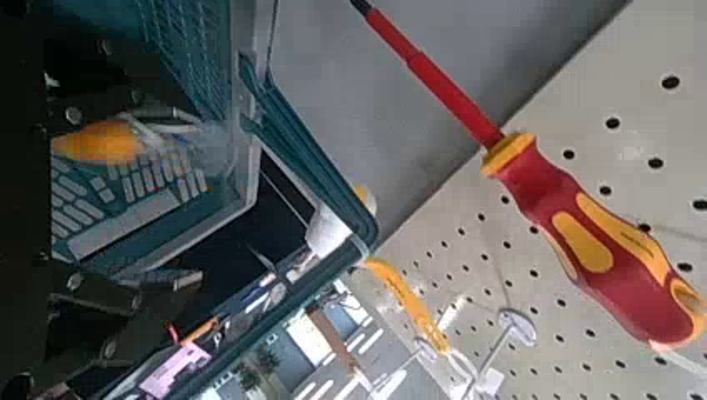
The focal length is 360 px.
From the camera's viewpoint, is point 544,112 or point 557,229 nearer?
point 557,229

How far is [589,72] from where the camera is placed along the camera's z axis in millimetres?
185

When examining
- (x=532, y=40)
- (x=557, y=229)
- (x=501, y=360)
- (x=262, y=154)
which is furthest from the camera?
(x=262, y=154)

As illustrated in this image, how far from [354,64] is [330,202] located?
0.191 metres

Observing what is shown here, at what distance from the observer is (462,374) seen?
1.409 feet

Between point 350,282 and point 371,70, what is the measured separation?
0.312 m

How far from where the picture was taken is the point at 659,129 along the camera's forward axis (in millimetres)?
176

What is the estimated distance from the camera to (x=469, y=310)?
359mm

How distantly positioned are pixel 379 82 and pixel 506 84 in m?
0.120

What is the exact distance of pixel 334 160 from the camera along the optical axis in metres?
0.448

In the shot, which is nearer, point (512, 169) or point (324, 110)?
point (512, 169)

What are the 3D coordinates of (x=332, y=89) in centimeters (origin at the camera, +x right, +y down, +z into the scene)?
(-2.4, -12.2, 38.2)

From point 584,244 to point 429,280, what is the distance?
10.09 inches

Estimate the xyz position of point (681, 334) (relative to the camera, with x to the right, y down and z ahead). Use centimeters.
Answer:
(11.6, 4.7, 12.9)

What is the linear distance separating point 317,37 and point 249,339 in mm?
296

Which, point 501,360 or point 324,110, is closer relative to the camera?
point 501,360

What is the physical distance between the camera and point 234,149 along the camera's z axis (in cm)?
28.2

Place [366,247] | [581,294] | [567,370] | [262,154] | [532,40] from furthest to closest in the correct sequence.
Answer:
[262,154]
[567,370]
[581,294]
[532,40]
[366,247]

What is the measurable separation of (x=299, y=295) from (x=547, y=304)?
0.683ft

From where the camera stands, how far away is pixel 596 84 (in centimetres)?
18.5

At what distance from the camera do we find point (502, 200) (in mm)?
264

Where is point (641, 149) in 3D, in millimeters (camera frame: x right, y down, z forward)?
(148, -29, 186)

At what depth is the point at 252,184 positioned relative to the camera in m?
0.315
